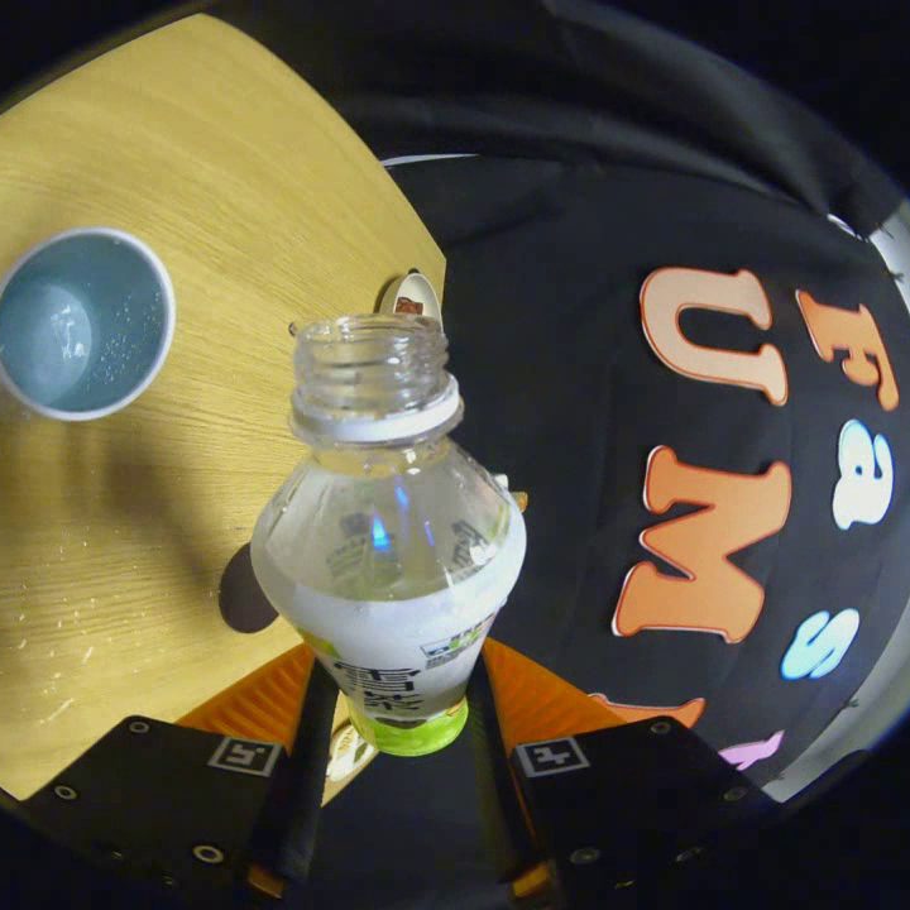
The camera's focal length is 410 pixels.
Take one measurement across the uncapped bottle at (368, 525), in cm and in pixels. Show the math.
True size ≈ 5.5 cm
Endpoints: (268, 503), (522, 560)
Size in pixels = √((522 − 268)² + (560 − 503)²) = 260 px
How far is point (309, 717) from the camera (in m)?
0.091
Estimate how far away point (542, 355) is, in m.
0.678
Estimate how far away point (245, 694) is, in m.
0.097
